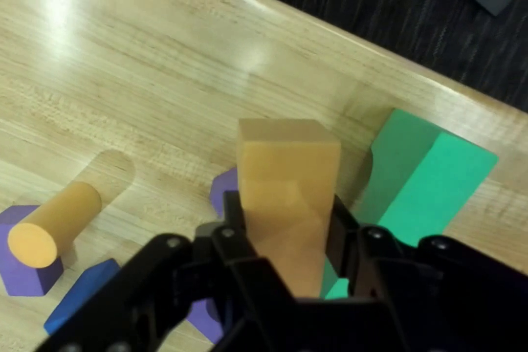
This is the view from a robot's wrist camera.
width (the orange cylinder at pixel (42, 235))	3.7 centimetres
